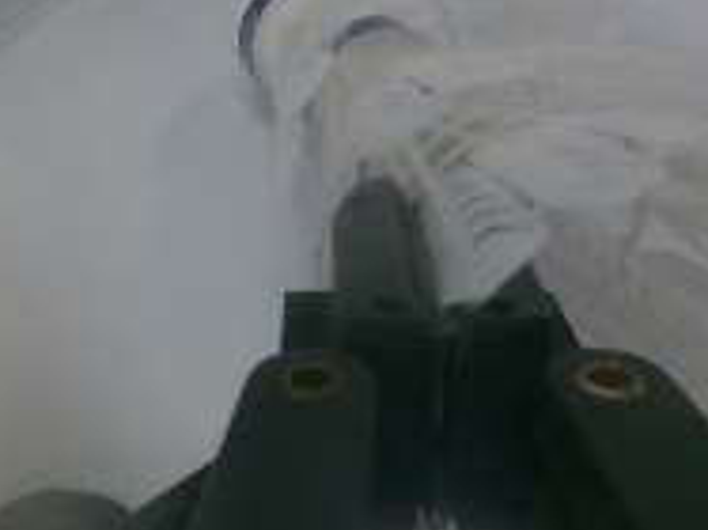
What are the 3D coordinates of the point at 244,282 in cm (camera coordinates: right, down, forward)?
(-2.1, 0.3, 16.0)

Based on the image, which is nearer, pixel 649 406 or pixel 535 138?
pixel 649 406

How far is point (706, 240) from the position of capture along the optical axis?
0.111m

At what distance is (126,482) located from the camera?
0.146 meters

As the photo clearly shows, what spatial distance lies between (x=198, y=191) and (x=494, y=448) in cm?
11.1

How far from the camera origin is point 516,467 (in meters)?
0.080

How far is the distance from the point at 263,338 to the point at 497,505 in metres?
0.079

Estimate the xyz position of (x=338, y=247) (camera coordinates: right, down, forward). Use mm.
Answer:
(-2, -2, 91)

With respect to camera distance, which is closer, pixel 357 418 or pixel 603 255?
pixel 357 418

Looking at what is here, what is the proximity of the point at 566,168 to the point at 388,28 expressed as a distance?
5.0cm

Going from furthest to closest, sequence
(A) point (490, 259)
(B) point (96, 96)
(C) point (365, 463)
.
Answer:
1. (B) point (96, 96)
2. (A) point (490, 259)
3. (C) point (365, 463)

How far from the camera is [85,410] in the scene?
157mm

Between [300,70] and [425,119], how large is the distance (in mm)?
34

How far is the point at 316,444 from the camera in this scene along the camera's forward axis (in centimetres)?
6.4

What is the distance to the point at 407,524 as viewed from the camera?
0.083 metres

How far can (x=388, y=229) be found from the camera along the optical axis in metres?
0.095

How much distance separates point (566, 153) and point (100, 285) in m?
0.102

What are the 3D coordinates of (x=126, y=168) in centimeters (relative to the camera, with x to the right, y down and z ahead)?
(-5.2, -2.2, 18.5)

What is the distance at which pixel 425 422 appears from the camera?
8.1 centimetres

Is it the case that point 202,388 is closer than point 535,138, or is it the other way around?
point 535,138

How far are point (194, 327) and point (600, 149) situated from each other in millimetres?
83

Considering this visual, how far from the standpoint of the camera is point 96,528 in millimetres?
59

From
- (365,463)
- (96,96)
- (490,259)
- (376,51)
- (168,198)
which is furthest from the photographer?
(96,96)
